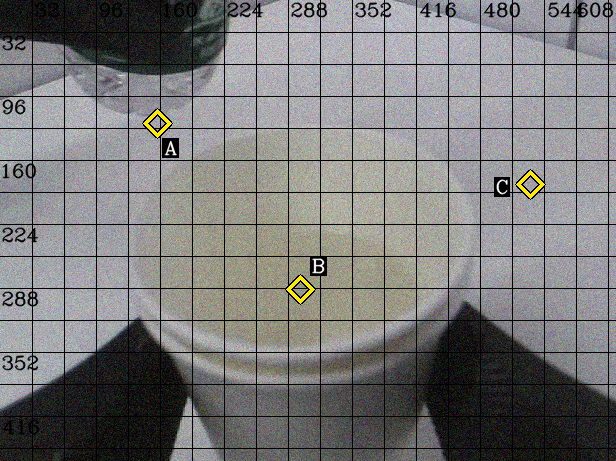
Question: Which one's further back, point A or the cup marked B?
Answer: Point A.

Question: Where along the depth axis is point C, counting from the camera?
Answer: Around 280 mm.

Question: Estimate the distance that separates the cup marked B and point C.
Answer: Around 204 mm.

